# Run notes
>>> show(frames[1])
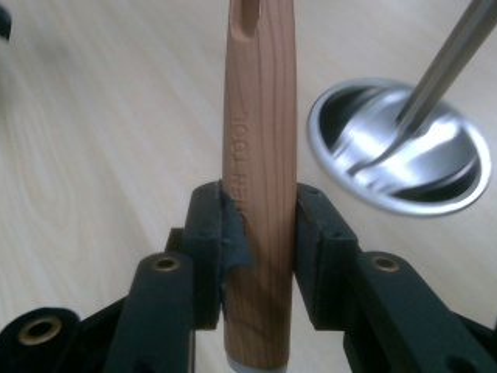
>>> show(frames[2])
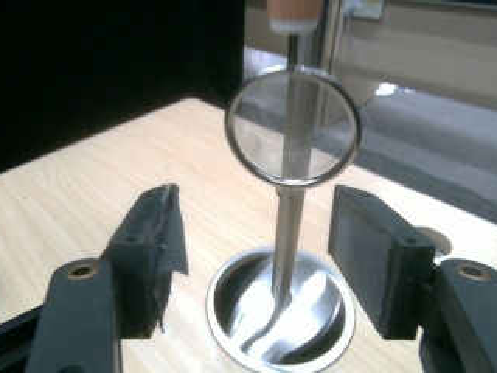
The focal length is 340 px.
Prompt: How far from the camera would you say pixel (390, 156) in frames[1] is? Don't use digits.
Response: twenty-seven centimetres

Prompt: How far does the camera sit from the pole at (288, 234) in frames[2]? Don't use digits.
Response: twenty-seven centimetres

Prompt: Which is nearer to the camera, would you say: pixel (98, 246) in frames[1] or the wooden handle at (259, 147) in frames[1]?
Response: the wooden handle at (259, 147) in frames[1]

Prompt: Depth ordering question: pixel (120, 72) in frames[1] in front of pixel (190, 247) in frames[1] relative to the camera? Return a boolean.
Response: false

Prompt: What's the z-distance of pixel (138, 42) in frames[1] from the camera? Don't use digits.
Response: thirty-three centimetres

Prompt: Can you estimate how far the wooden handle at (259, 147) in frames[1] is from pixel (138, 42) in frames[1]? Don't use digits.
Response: thirty centimetres

